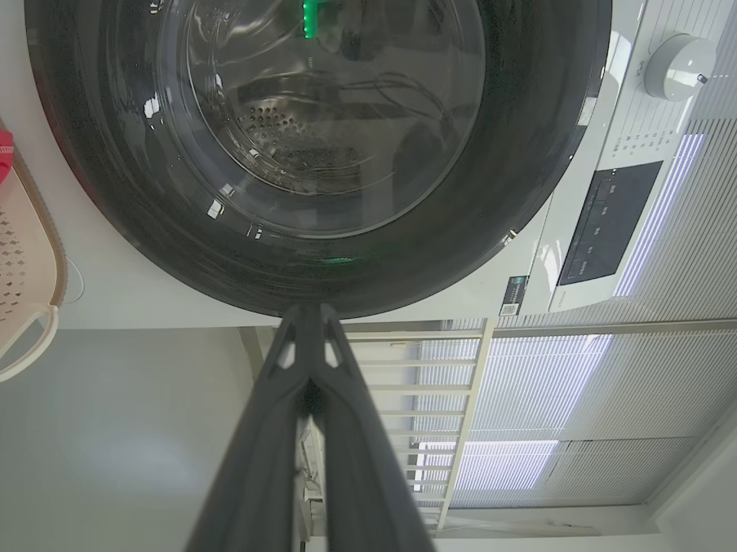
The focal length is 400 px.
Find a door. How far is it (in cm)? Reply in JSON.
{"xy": [546, 128], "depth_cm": 34.4}
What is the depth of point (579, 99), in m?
0.33
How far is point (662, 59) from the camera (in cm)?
34.8
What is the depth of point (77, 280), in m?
0.51
